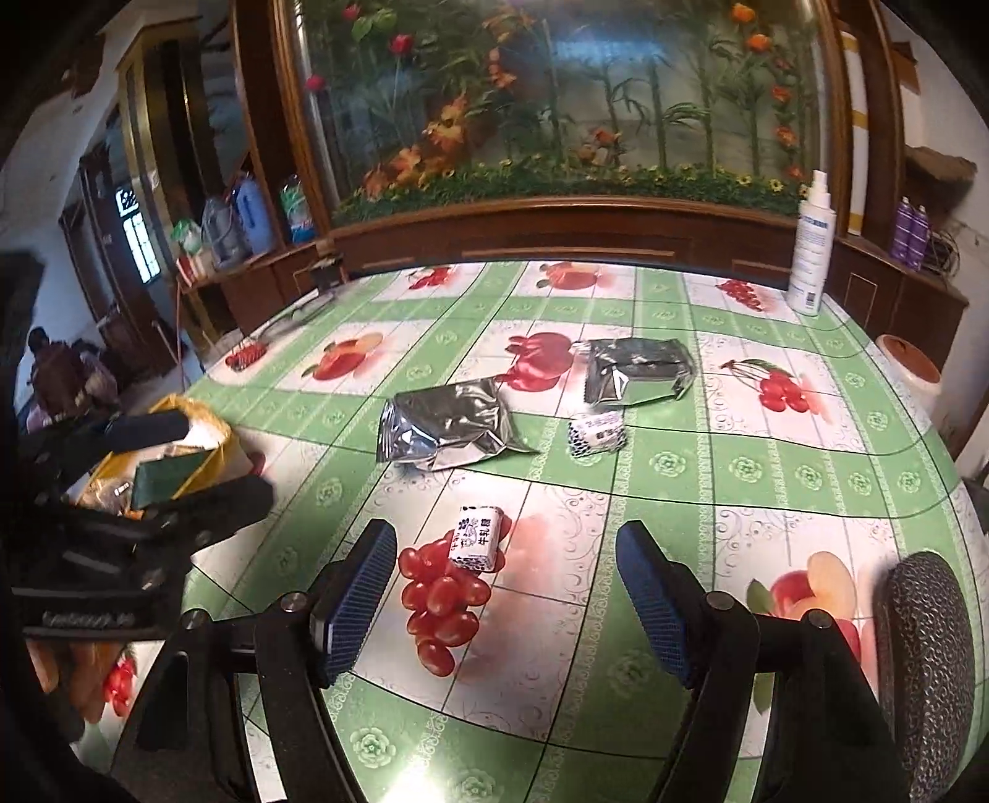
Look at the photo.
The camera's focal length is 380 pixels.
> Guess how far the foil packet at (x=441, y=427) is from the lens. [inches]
Approximately 8.8 in
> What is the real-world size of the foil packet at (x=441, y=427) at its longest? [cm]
Approximately 8.5 cm
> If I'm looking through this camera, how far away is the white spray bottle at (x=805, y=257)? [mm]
Approximately 290 mm
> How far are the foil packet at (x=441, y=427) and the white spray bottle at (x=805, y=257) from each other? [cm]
Approximately 41.8 cm
